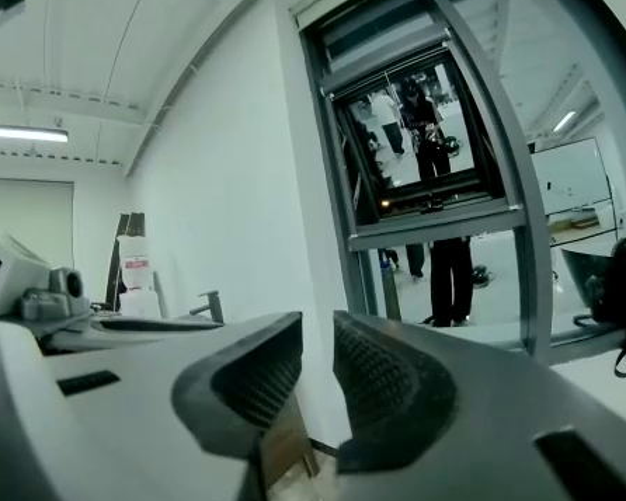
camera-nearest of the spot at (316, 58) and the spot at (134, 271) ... spot at (316, 58)
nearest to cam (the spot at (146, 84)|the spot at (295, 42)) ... spot at (295, 42)
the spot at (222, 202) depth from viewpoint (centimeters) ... 110
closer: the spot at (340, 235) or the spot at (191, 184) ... spot at (340, 235)
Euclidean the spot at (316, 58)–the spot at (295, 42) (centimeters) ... 17
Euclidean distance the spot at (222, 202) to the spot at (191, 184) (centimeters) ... 47
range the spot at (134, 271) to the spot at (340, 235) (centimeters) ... 166
